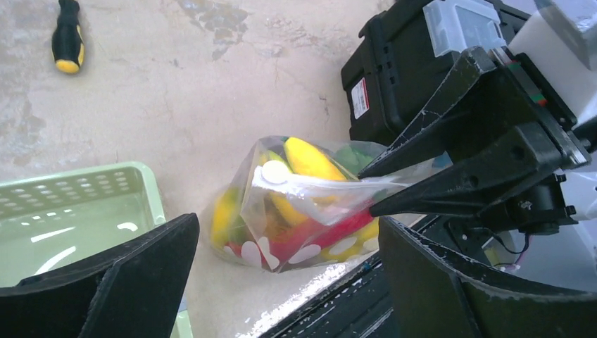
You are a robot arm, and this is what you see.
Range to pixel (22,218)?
About 11.9in

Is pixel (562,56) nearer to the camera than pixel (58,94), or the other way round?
Pixel (562,56)

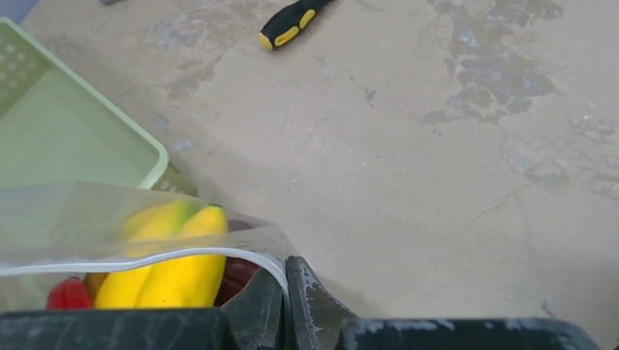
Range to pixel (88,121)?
About 19.6in

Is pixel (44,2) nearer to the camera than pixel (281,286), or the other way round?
Pixel (281,286)

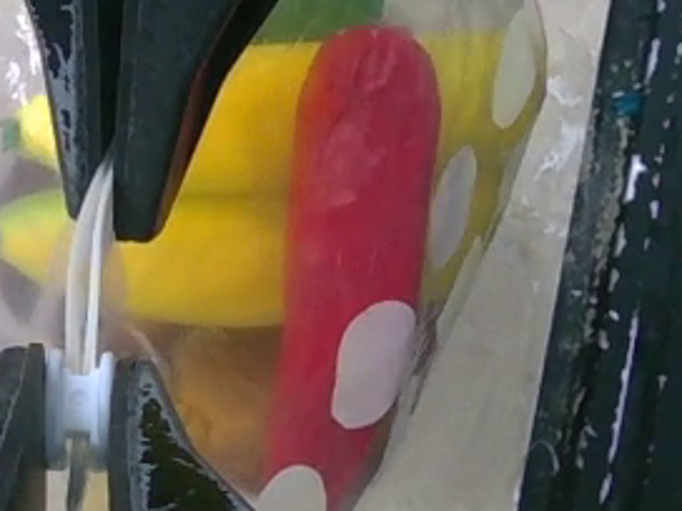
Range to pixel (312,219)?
About 9.0in

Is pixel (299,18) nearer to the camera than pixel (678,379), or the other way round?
Pixel (299,18)

